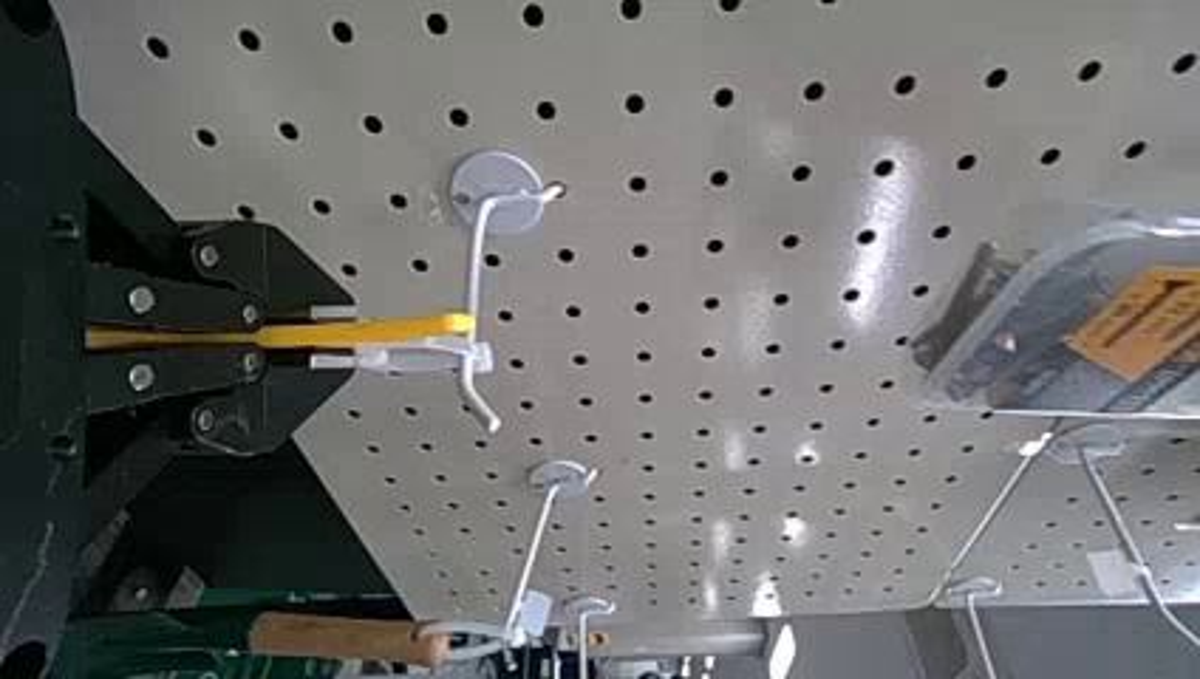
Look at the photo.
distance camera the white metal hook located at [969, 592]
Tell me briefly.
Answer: Roughly 0.447 m from the viewpoint.
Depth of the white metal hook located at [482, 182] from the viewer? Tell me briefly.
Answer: Depth: 0.216 m.
